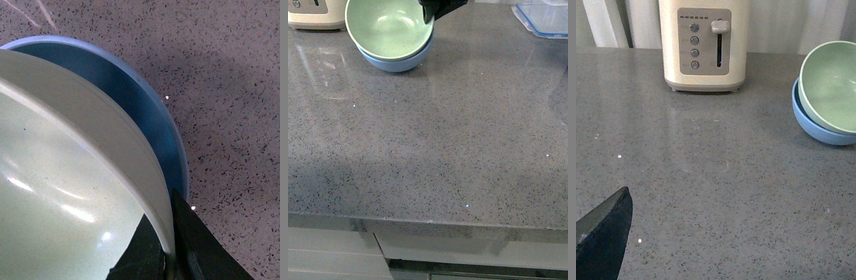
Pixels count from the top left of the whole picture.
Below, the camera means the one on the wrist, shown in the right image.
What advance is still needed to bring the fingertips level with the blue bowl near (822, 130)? 11.5 in.
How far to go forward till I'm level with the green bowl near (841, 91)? 14.7 in.
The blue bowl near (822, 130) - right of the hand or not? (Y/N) Y.
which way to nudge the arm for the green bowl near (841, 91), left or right Right.
